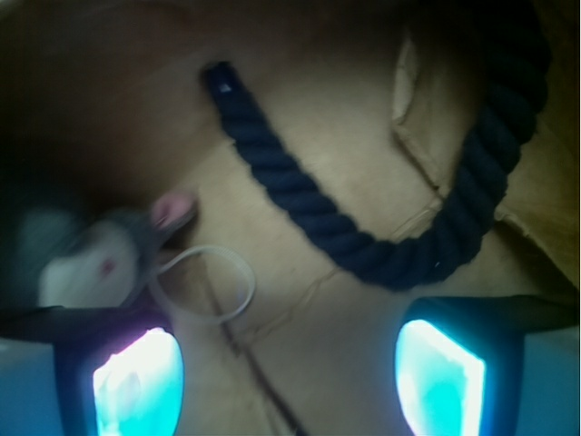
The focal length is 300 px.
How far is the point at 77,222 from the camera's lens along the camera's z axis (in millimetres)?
78

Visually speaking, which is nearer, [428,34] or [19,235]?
[19,235]

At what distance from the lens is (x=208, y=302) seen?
0.409 ft

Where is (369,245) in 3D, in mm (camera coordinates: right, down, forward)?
(34, 8, 107)

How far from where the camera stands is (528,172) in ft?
0.362

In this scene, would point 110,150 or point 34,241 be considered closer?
point 34,241

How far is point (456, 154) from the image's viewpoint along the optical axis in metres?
0.112

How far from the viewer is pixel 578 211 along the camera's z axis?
0.107 m

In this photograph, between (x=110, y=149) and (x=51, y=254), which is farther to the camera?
(x=110, y=149)

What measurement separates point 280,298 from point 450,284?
0.067 metres

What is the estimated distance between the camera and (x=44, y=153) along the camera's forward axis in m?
0.092

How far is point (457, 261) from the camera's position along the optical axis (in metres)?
0.100

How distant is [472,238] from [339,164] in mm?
54

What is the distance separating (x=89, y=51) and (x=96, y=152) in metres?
0.036

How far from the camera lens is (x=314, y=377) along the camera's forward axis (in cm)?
11.9

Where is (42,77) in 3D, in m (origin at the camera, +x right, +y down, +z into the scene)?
(-0.065, -0.040, 0.076)

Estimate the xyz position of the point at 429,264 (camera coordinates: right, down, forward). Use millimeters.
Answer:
(53, 15, 102)

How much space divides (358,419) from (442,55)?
146mm

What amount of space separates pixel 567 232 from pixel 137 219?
0.535 feet

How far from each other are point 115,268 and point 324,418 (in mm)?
99

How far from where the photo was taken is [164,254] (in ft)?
0.399
